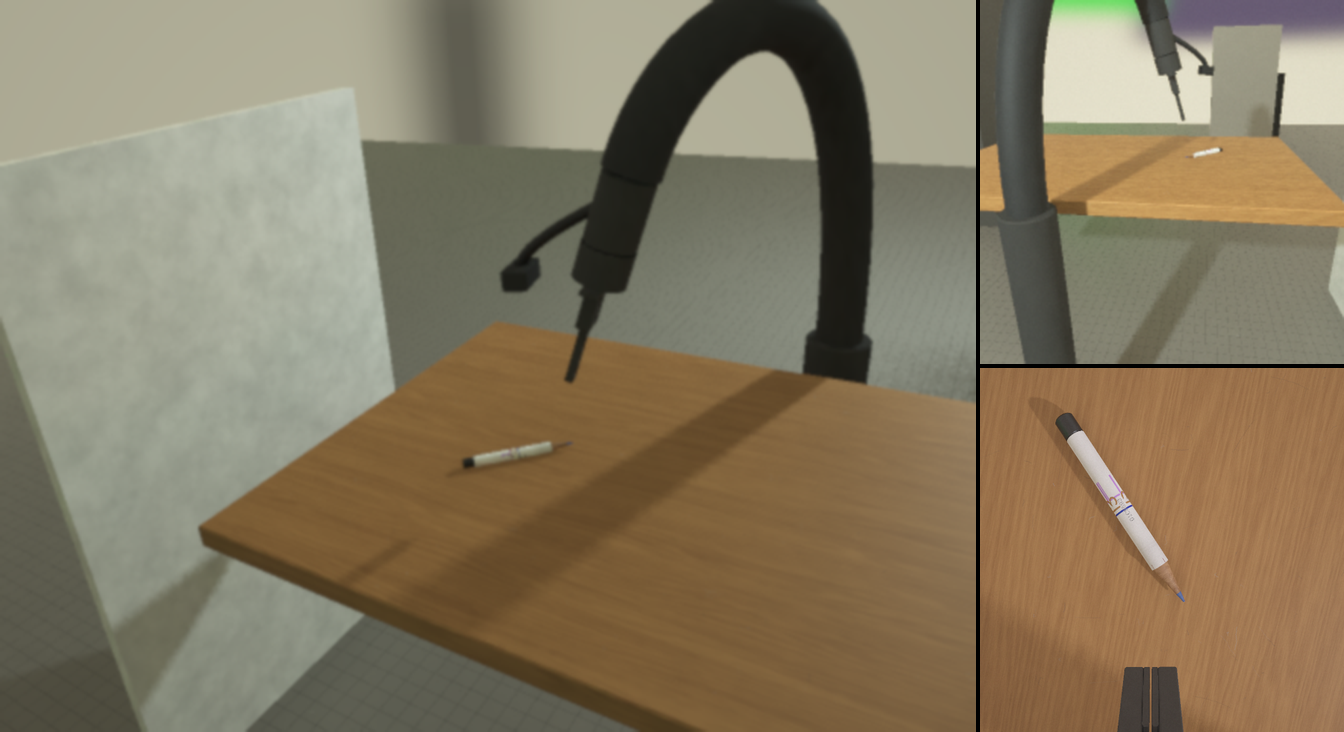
The estimated depth of the marker seen at <1116, 499> from the camera is 19.8 centimeters.
Measured point to point, the marker seen at <1116, 499> and pixel <1335, 510> are 14.0 centimeters apart.
Measured from the camera, pixel <1269, 439> is 20.6 centimeters away.
From the look of it, pixel <1131, 488> is 20.9 centimeters from the camera.
